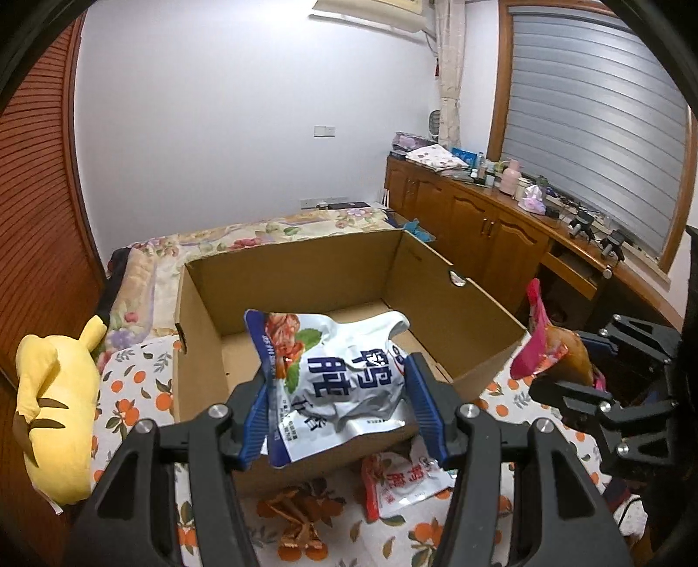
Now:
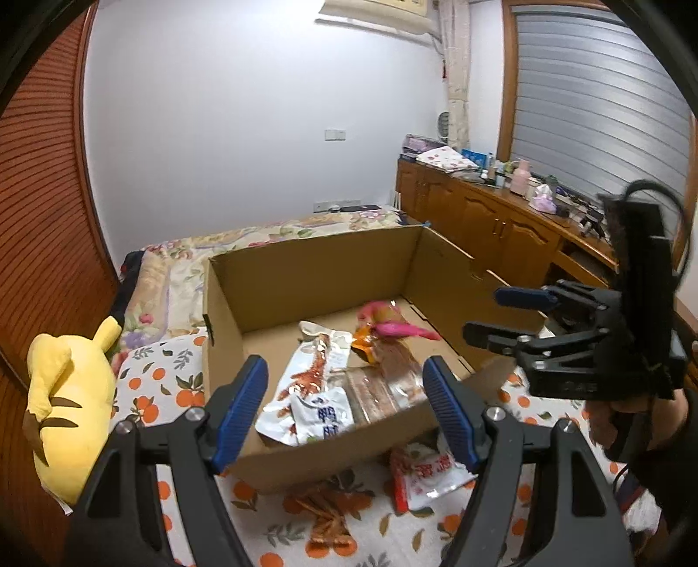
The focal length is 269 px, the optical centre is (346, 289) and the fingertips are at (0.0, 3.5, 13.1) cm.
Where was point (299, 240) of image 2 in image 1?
[279, 244]
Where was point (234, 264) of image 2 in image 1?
[211, 269]
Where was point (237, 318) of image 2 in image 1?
[215, 321]
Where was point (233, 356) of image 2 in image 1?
[211, 361]
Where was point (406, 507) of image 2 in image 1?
[377, 515]
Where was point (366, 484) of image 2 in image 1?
[337, 491]
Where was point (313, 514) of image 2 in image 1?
[285, 519]
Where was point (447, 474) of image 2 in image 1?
[419, 483]
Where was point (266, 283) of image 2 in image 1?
[243, 288]
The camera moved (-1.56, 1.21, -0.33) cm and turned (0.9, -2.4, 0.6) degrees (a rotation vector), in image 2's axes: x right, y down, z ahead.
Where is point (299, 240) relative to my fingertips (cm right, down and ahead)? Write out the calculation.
Match in image 1: (279, 244)
Lens distortion: too large to triangulate
Depth ≈ 32.2 cm
Right of the camera = (x - centre x) * depth / focal length = (299 - 346) * 32.2 / 269 = -5.6 cm
Down from the camera = (y - centre y) * depth / focal length = (240 - 289) * 32.2 / 269 = -5.9 cm
Offset = (right, down, depth) - fingertips = (-5.6, -5.9, 32.2) - (0.0, 3.5, 13.1) = (-5.6, -9.4, 19.1) cm
Would closing now pinch that exact spot? no
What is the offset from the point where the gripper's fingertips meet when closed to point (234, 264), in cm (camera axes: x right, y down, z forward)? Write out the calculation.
Match in image 1: (211, 269)
Lens distortion: small
With the camera's turn undone = (211, 269) rotated by (-0.9, 2.4, -0.6) degrees = (225, 275)
Parallax in y = 275 - 264 = 11 px
Pixels from centre = 275 - 289 = -14 px
Depth = (focal length * move down - pixels from centre * move ahead) / parallax = (269 * 1.21 - (-14) * (-0.33)) / 11 = (325.49 - 4.62) / 11 = 320.87 / 11 = 29.2 cm
Right of the camera ≈ -13.0 cm
Down from the camera ≈ -2.8 cm
Offset = (right, down, depth) - fingertips = (-13.0, -2.8, 29.2) - (0.0, 3.5, 13.1) = (-13.0, -6.3, 16.1) cm
Would closing now pinch that exact spot? no
